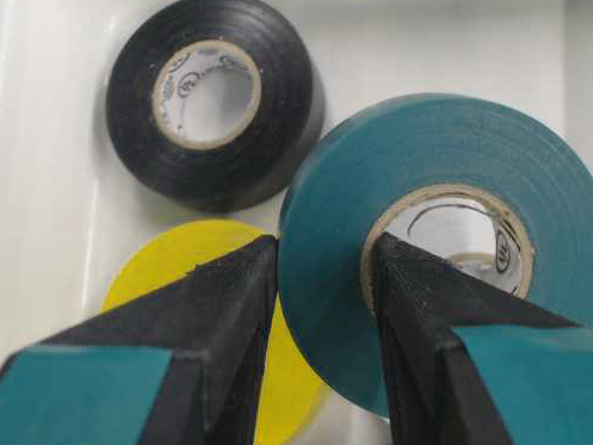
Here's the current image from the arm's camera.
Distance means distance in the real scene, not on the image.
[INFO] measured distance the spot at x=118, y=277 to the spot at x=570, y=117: 152 millimetres
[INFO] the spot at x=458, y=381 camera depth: 80 millimetres
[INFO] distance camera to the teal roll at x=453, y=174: 140 millimetres
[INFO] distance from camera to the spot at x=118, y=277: 241 millimetres
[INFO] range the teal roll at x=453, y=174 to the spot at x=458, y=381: 66 millimetres
